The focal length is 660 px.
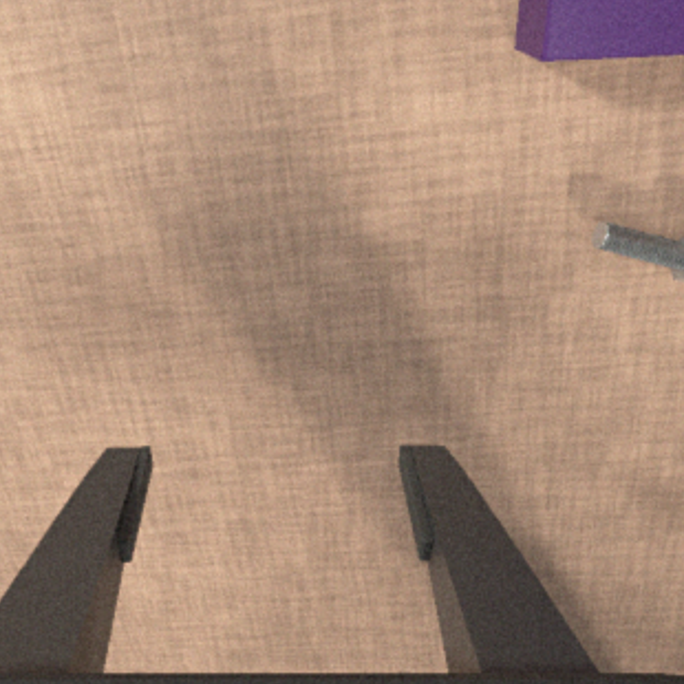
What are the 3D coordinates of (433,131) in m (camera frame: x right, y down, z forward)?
(0.025, -0.058, 0.179)

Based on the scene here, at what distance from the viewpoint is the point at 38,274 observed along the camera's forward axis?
0.644ft

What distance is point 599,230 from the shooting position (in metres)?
0.191

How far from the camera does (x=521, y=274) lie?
203 millimetres

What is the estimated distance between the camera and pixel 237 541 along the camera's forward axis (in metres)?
0.259

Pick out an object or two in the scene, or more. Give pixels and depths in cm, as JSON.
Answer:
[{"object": "bolt", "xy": [680, 254], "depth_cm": 19.1}]

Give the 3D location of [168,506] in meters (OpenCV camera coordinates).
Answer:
(-0.065, 0.061, 0.249)

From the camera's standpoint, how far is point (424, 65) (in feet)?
0.555

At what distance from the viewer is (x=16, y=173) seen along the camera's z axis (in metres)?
0.179

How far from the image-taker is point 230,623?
0.929 feet

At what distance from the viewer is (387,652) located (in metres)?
0.294
